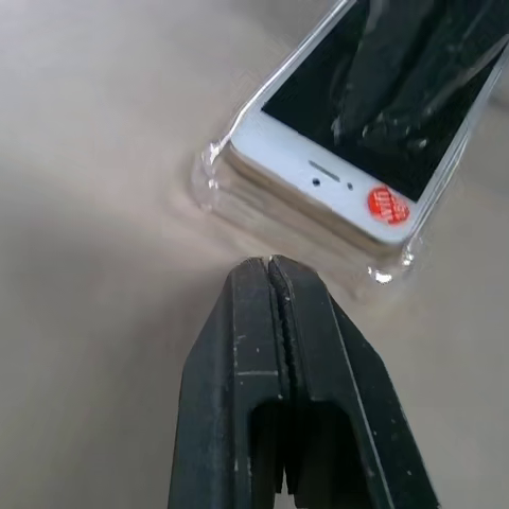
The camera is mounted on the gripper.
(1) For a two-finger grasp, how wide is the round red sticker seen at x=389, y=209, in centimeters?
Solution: 1.1 centimeters
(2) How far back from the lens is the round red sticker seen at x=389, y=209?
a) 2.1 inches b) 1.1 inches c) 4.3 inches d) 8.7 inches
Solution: c
